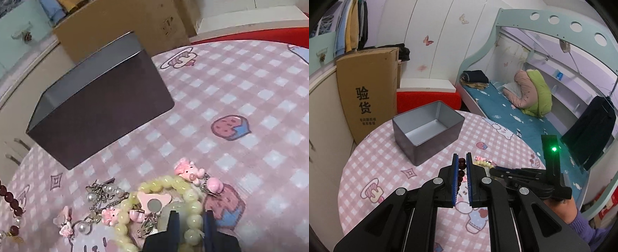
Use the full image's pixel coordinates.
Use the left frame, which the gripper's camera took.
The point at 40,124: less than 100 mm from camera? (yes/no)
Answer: no
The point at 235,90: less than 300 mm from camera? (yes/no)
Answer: yes
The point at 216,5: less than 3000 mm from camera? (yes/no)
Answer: yes
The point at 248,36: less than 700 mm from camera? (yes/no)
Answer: no
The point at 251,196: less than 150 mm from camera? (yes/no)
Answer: yes
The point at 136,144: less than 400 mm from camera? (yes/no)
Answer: yes
